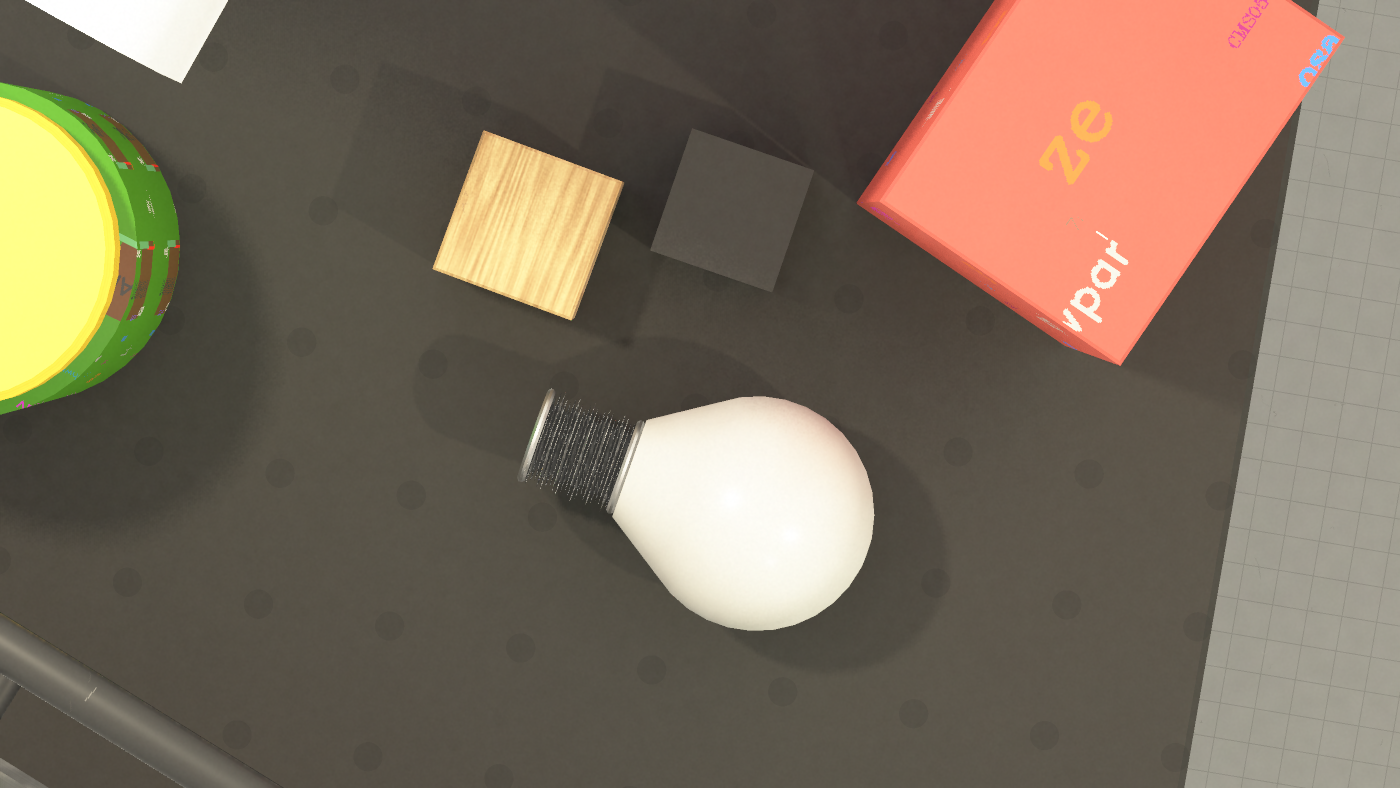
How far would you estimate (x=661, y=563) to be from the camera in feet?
4.16

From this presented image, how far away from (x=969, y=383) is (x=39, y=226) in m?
0.26

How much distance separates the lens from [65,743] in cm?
131.3

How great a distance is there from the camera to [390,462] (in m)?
1.31

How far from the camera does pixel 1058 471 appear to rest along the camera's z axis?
1310mm

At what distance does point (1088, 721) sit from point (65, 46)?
31.7cm

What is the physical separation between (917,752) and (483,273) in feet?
0.56

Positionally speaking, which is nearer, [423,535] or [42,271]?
[42,271]

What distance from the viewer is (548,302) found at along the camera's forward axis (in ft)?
4.17

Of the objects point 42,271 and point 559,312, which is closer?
point 42,271

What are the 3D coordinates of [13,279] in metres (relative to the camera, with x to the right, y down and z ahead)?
(-0.161, -0.027, 1.184)

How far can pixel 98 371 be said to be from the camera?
48.95 inches

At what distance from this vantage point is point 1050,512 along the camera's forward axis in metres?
1.31

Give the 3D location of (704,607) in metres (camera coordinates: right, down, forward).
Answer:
(0.001, 0.054, 1.268)

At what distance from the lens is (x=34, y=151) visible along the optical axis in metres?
1.18

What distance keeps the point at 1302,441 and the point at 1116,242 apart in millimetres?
833
